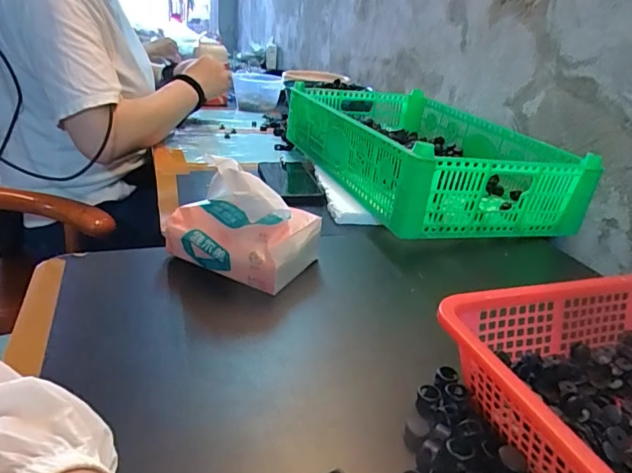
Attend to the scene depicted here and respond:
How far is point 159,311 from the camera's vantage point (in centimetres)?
41.4

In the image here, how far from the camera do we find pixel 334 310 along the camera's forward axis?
1.414 feet

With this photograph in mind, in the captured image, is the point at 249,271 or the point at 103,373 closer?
the point at 103,373

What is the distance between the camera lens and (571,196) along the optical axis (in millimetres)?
620

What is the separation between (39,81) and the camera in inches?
28.54

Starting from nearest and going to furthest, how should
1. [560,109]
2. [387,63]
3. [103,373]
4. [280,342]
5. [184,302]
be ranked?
[103,373] → [280,342] → [184,302] → [560,109] → [387,63]

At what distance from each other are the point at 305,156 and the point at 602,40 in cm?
48.9

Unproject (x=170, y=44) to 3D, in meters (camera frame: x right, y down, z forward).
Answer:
(-0.507, -0.670, 1.630)

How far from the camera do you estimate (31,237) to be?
2.935 ft

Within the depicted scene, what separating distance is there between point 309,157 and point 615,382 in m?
0.62

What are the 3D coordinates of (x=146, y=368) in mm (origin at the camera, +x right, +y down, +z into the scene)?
(-128, 100, 355)

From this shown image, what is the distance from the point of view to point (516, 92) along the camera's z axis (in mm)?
808

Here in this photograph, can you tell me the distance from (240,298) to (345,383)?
138 millimetres

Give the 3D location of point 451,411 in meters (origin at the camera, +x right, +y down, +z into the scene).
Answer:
(0.090, 0.118, 0.316)

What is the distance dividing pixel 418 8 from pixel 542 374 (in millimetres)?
1003

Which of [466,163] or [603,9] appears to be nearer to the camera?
[466,163]

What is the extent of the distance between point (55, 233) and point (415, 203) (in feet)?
2.26

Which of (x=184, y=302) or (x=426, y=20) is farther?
(x=426, y=20)

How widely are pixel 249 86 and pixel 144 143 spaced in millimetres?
568

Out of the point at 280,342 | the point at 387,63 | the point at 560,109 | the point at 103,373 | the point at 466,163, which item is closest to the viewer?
the point at 103,373

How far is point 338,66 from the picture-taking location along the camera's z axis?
165.9 cm

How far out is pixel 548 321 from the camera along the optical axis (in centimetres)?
36.1

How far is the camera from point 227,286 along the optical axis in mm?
460
